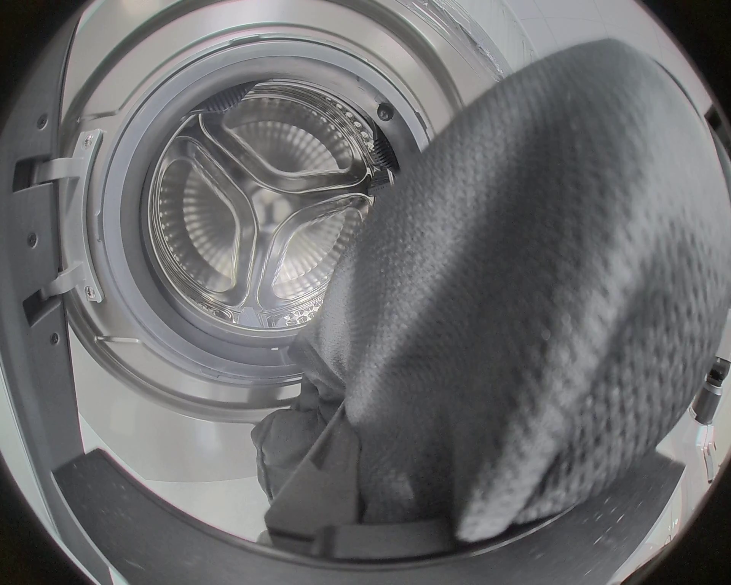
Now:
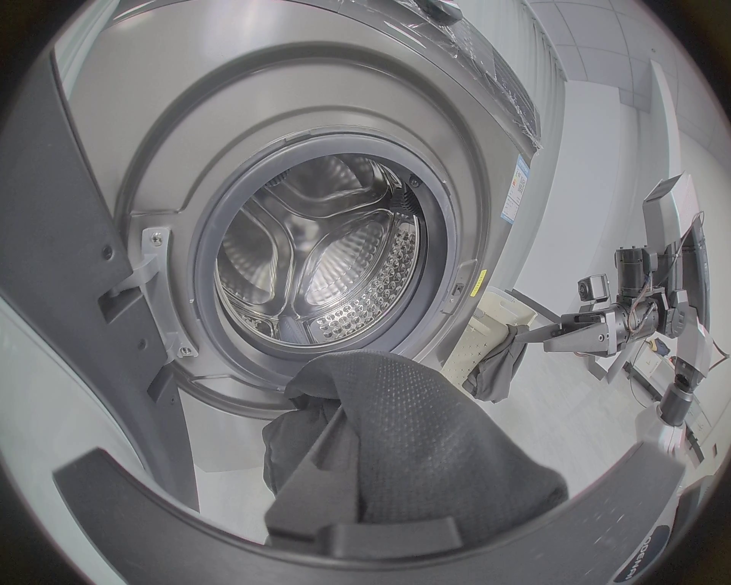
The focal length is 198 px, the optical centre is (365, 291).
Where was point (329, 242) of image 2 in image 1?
[299, 223]
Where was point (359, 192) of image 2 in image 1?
[336, 172]
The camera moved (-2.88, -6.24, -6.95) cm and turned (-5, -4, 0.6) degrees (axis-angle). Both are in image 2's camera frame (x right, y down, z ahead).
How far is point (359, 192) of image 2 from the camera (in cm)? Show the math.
Match in image 1: (336, 172)
Lens distortion: too large to triangulate
Estimated depth ≈ 45.7 cm
